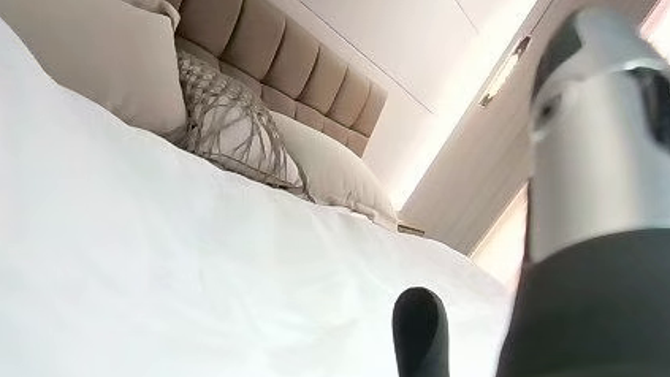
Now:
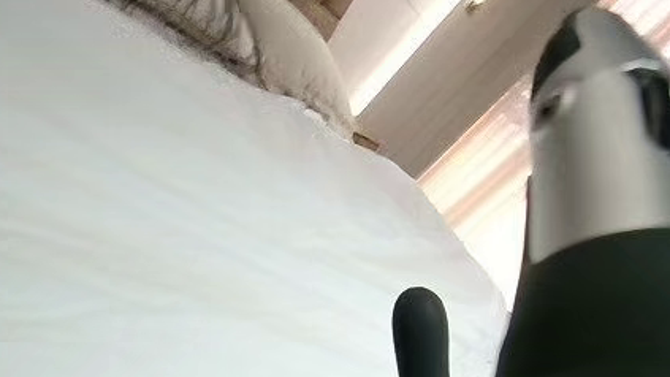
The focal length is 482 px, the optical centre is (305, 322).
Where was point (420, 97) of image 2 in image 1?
[455, 184]
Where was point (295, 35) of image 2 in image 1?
[332, 156]
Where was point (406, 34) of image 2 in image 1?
[430, 134]
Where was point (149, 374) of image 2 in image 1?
out of view
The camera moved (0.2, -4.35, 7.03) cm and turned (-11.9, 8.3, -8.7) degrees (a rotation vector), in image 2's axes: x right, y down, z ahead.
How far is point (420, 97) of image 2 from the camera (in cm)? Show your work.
In image 1: (455, 184)
Lens distortion: small
Without the rotation = (455, 184) rotated by (11.9, -8.3, 8.7) degrees = (417, 96)
Disparity in x = 417 - 420 = -3 px, too small to triangulate
Depth ≈ 271.2 cm
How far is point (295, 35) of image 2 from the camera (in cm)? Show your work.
In image 1: (332, 156)
Lens distortion: small
Without the rotation = (332, 156) rotated by (11.9, -8.3, 8.7) degrees = (297, 35)
Disparity in x = 297 - 295 = 2 px, too small to triangulate
Depth ≈ 136.0 cm
